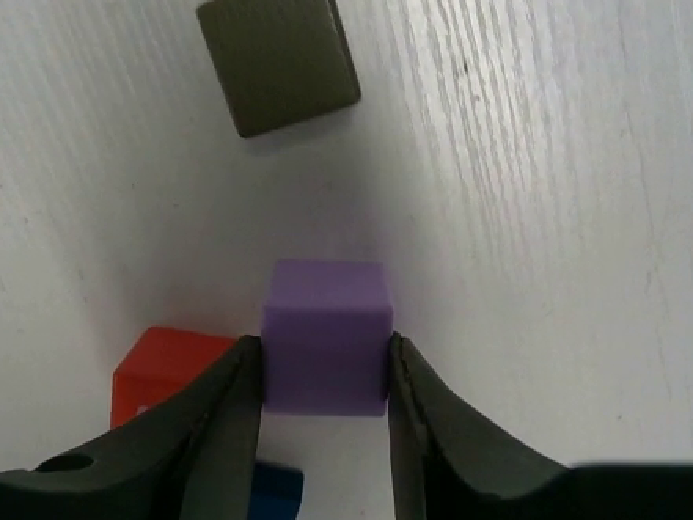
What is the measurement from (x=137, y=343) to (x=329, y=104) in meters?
0.087

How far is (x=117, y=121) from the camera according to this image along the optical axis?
0.166 meters

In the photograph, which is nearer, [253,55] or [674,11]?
[253,55]

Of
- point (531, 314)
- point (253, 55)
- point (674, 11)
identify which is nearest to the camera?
point (253, 55)

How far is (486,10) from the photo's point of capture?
15.6cm

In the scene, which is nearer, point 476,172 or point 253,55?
point 253,55

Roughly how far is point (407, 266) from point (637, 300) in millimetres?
69

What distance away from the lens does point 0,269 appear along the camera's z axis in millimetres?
179

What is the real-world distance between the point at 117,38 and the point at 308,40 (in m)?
0.059

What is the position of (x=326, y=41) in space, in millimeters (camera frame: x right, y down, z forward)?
(-4, -46, 131)

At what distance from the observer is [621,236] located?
173mm

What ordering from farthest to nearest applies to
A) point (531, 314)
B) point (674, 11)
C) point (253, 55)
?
point (531, 314) > point (674, 11) > point (253, 55)

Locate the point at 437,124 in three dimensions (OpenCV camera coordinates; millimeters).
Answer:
(24, -36, 165)

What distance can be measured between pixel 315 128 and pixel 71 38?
0.217 feet

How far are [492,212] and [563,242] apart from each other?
2.2 cm

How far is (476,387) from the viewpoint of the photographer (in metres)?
0.188

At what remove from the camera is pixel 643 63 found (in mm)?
159

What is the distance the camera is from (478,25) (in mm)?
157

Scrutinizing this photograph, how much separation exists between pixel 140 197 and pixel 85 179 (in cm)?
1.6

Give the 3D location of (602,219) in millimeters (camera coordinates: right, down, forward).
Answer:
(72, -11, 172)

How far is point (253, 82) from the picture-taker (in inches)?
5.29

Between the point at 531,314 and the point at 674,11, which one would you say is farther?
the point at 531,314

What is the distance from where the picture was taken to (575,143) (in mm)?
166
